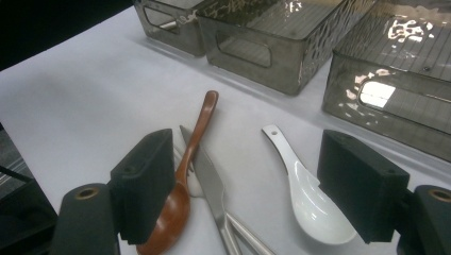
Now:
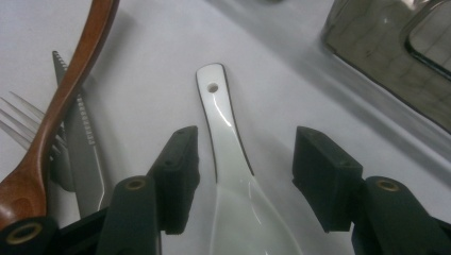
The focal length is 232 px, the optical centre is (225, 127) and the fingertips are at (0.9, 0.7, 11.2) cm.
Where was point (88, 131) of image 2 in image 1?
[209, 159]
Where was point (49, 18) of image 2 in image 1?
[171, 112]
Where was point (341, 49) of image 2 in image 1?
[334, 112]
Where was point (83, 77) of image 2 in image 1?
[203, 133]
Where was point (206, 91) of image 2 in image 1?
[271, 135]
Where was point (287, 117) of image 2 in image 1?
[315, 144]
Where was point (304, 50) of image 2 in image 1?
[315, 115]
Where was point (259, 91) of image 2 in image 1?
[297, 135]
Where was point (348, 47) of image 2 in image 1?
[337, 110]
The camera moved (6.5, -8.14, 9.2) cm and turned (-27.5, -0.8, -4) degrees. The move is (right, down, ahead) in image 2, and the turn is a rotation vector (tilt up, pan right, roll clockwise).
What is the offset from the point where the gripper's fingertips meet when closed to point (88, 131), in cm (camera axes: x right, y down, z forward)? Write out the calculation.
Match in image 1: (209, 159)
Lens distortion: small
Without the rotation = (209, 159) rotated by (27.5, 0.8, 4) degrees = (213, 43)
Shift in x = 213 − 88 = 125 px
Pixels from centre = 213 − 225 = -12 px
Depth = (focal length × move right − pixels from centre × move ahead) / shift = (232 × 6.5 − (-12) × 9.2) / 125 = (1508 − (-110.4)) / 125 = 1618.4 / 125 = 12.9 cm
Right of the camera = (x − centre x) × depth / focal length = (88 − 225) × 12.9 / 232 = -7.6 cm
Down from the camera = (y − centre y) × depth / focal length = (131 − 127) × 12.9 / 232 = 0.2 cm
From the fingertips = (right, down, depth) − fingertips = (-7.6, 0.2, 12.9) − (0.9, 0.7, 11.2) = (-8.5, -0.5, 1.7) cm
Between the fingers? no
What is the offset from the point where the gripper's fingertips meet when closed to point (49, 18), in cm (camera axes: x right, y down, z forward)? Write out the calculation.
Match in image 1: (171, 112)
Lens distortion: small
Without the rotation = (171, 112) rotated by (27.5, 0.8, 4) degrees = (171, -18)
Shift in x = 171 − 49 = 122 px
Pixels from centre = 171 − 225 = -54 px
Depth = (focal length × move right − pixels from centre × move ahead) / shift = (232 × 6.5 − (-54) × 9.2) / 122 = (1508 − (-496.8)) / 122 = 2004.8 / 122 = 16.4 cm
Right of the camera ≈ -12.5 cm
Down from the camera ≈ -7.9 cm
From the fingertips = (right, down, depth) − fingertips = (-12.5, -7.9, 16.4) − (0.9, 0.7, 11.2) = (-13.4, -8.6, 5.2) cm
Between the fingers? no
